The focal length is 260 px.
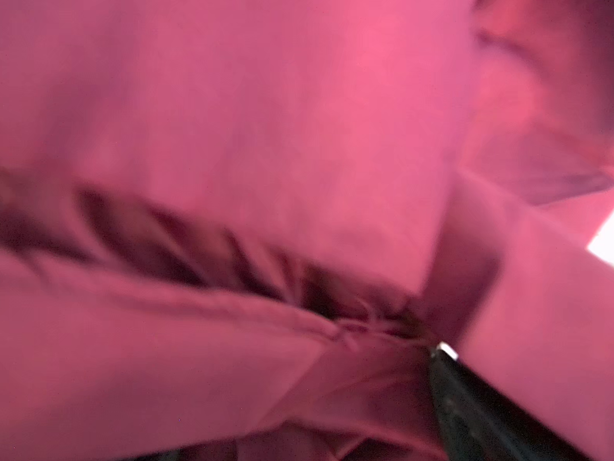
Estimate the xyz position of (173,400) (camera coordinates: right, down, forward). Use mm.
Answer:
(-30, 36, 61)

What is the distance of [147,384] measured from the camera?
0.193 feet

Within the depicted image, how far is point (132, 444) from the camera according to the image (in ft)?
0.191

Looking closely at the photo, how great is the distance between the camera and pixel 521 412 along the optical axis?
0.065 metres

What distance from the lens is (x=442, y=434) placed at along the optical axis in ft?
0.268

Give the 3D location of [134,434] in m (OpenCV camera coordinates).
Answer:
(-0.037, 0.041, 0.058)

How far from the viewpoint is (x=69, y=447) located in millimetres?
53

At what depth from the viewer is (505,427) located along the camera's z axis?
6.4cm

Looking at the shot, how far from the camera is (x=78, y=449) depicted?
0.177ft

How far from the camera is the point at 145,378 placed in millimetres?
59

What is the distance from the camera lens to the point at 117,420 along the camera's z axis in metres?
0.057
